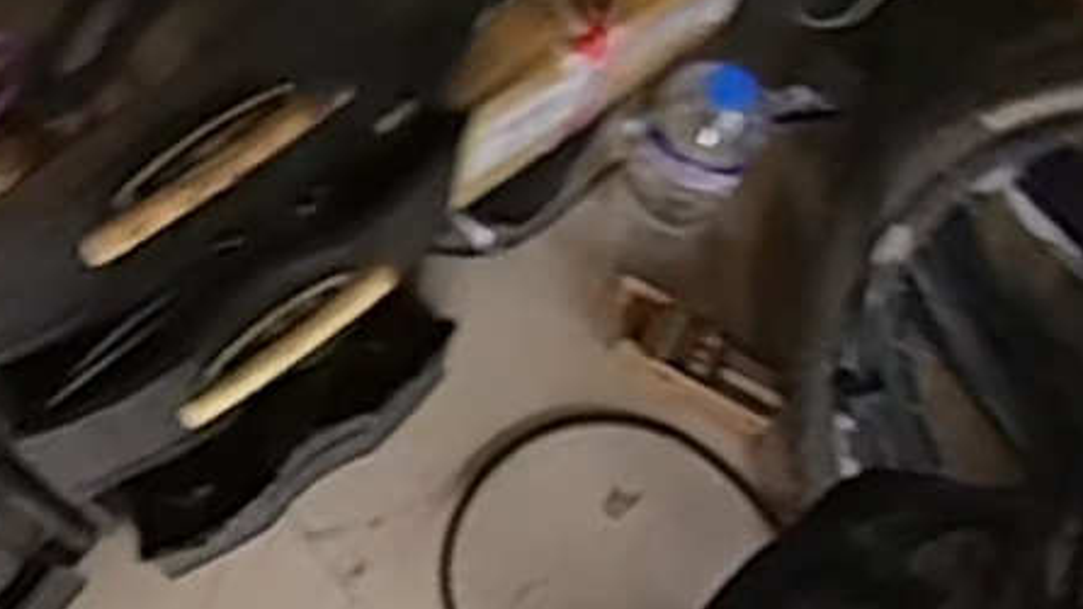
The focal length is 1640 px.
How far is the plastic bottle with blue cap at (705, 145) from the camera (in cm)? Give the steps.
Opposite edges: (742, 66), (651, 222)
Real size ≈ 15.1 cm
Apparent size = √((742 - 651)² + (222 - 66)²) = 181 px
Depth = focal length × real size / apparent size = 1640 × 15.1 / 181 = 136.8 cm
